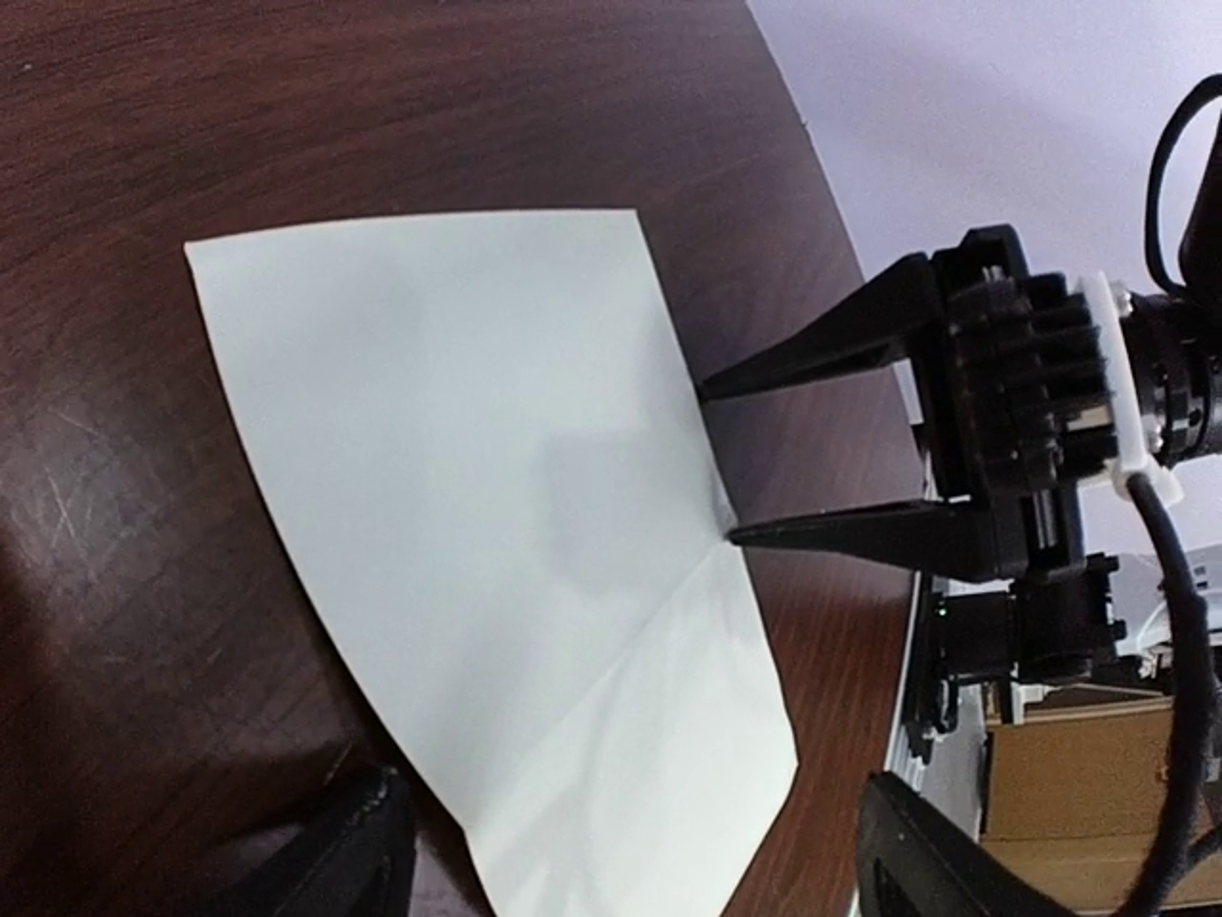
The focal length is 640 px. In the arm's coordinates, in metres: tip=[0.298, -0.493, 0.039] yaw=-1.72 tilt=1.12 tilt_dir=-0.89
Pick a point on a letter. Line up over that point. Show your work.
Letter: at (478, 533)
Where the gripper would land: (491, 783)
Error right in the image ≈ -0.006 m
Error up in the image ≈ 0.049 m
Image right, in the arm's axes = (cos(yaw), sin(yaw)) = (cos(-1.72), sin(-1.72)) = (-0.149, -0.989)
Image up, in the arm's axes = (-sin(yaw), cos(yaw)) = (0.989, -0.149)
Move = error right * image right + error up * image up = -0.006 * (-0.149, -0.989) + 0.049 * (0.989, -0.149) = (0.049, -0.001) m
Goal = tip + move = (0.298, -0.493) + (0.049, -0.001) = (0.347, -0.494) m
Distance to move = sqrt(0.049^2 + (-0.001)^2) = 0.049 m
Already lined up (within 0.02 m)? 0.049 >= 0.02, so no
